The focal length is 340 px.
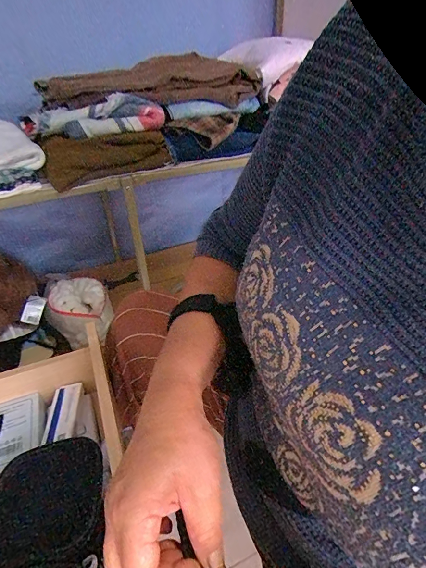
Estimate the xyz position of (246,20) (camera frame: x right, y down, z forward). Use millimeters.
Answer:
(103, -813, 1053)

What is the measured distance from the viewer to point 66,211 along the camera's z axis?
97.4 cm

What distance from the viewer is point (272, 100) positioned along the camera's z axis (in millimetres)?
835

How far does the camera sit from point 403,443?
0.157m

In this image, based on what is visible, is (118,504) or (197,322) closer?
(118,504)

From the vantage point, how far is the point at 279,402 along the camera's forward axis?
226mm

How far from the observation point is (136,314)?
1.850 ft

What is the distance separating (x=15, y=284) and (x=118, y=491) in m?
0.941

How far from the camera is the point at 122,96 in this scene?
69.8cm

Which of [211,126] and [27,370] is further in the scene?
[211,126]

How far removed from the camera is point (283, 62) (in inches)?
31.92

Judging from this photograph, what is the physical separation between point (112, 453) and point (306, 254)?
378 mm

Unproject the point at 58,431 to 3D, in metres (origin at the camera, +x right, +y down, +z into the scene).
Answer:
(-0.228, 0.218, 0.503)

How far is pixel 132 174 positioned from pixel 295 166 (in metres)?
0.532

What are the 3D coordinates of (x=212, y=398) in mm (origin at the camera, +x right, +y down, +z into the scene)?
(0, 108, 322)

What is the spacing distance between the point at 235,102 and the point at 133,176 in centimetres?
30.1

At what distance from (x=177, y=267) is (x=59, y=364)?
803 millimetres

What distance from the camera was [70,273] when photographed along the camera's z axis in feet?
3.699

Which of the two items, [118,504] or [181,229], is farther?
[181,229]

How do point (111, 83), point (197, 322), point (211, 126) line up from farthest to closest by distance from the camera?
1. point (111, 83)
2. point (211, 126)
3. point (197, 322)

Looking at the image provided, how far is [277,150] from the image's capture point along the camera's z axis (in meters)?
0.257

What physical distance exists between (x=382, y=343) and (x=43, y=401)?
1.811ft

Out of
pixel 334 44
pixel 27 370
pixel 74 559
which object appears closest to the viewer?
pixel 334 44
